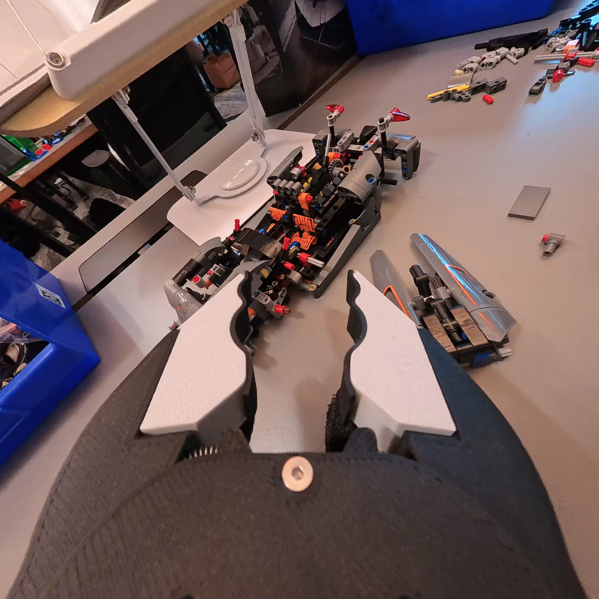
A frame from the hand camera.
Comparing the spot at pixel [424, 56] with the spot at pixel [304, 397], the object at greater depth is the spot at pixel [424, 56].
The spot at pixel [328, 333] sits 193 mm from the camera.
Relative to the camera, the spot at pixel [186, 261] sits at a depth of 310 mm.
The picture puts the spot at pixel [554, 403] at a depth of 128 mm.
